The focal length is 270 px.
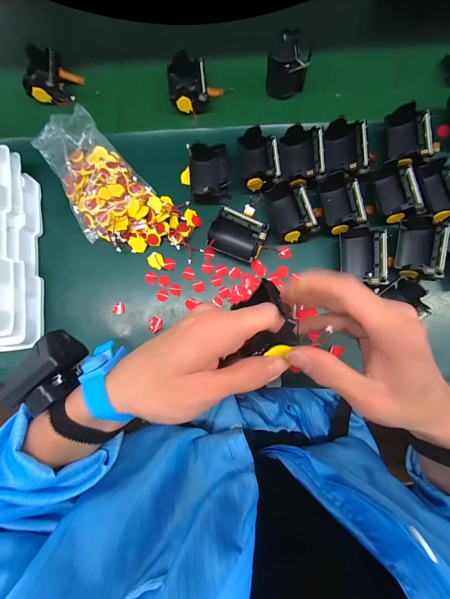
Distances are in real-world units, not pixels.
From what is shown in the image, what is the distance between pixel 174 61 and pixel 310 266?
1.145ft

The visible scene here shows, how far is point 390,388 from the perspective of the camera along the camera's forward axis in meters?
0.175

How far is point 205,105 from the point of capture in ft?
1.291

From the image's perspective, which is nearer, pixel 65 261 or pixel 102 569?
pixel 102 569

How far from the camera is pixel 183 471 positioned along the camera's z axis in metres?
0.312

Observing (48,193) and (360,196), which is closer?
(360,196)

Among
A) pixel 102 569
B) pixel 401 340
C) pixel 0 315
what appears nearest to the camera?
pixel 401 340

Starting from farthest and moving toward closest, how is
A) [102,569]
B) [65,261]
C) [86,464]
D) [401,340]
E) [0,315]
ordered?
[65,261] → [0,315] → [86,464] → [102,569] → [401,340]

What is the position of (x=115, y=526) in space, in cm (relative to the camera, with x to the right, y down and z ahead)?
(-9.0, 18.7, 22.4)

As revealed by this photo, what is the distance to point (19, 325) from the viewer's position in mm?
343

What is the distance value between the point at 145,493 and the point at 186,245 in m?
0.281

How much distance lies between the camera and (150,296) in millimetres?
376

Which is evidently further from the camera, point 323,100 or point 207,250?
point 323,100

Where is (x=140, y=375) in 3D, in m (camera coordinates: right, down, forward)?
(-0.054, 0.049, 0.175)

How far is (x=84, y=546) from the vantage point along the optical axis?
205mm

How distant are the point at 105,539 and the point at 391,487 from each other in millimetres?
280

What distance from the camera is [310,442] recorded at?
0.397 meters

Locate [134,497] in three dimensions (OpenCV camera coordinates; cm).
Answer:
(-8.2, 18.0, 24.7)

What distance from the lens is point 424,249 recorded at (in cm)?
34.1

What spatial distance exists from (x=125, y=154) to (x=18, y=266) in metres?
0.210

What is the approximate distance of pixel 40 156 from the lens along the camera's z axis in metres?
0.383

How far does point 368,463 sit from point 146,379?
11.65 inches

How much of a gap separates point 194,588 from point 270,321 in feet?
0.566
